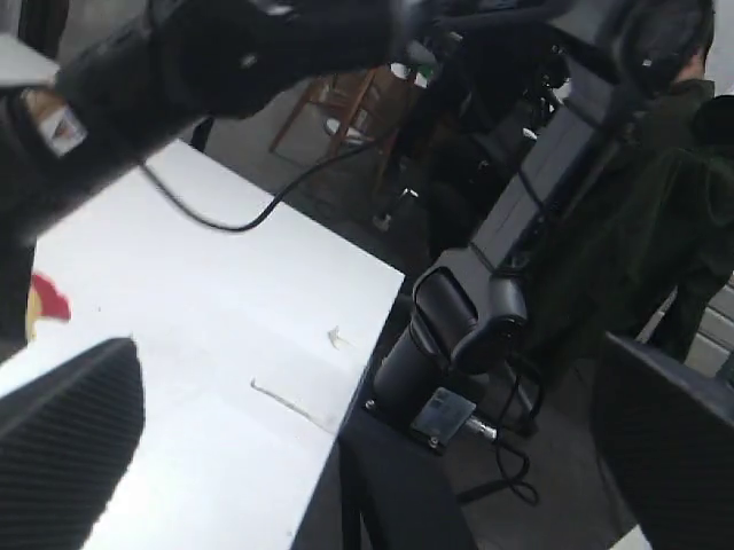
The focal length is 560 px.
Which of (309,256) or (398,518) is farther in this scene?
(309,256)

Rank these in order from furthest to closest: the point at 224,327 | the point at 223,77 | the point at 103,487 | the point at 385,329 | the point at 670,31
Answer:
1. the point at 385,329
2. the point at 224,327
3. the point at 670,31
4. the point at 223,77
5. the point at 103,487

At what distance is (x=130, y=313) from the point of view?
1.749ft

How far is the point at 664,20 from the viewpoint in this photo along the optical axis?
13.68 inches

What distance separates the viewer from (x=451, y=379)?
544mm

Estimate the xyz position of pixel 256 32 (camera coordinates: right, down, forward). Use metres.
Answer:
(-0.045, -0.089, 0.234)

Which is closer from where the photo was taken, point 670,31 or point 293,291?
point 670,31

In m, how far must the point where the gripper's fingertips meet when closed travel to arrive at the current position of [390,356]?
0.473

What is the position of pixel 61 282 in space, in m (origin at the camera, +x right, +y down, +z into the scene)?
(-0.278, 0.030, 0.522)

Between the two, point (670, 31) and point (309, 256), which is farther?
point (309, 256)

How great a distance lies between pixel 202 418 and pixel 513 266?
0.296 m

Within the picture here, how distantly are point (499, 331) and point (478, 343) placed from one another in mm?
21

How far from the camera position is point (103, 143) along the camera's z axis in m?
0.245

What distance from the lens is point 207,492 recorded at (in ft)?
1.420

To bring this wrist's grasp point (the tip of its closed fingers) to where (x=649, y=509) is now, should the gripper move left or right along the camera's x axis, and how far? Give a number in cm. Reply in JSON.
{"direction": "right", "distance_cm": 4.8}

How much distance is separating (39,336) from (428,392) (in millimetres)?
347

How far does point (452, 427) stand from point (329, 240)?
34.0 cm

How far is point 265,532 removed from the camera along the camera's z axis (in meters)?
0.429

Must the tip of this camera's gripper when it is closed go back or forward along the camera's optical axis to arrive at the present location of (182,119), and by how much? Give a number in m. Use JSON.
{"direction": "forward", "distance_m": 0.128}

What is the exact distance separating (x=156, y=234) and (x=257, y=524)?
0.343 meters

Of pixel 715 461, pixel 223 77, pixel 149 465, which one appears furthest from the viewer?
pixel 149 465

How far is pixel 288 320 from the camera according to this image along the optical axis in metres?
0.633

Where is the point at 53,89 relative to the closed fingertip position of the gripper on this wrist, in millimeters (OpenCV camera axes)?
(-134, -100, 123)

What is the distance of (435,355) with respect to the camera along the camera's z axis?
534 millimetres

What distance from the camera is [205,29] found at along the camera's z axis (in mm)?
230

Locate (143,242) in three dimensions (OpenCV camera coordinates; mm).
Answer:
(-241, -8, 619)

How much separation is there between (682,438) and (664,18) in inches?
13.12
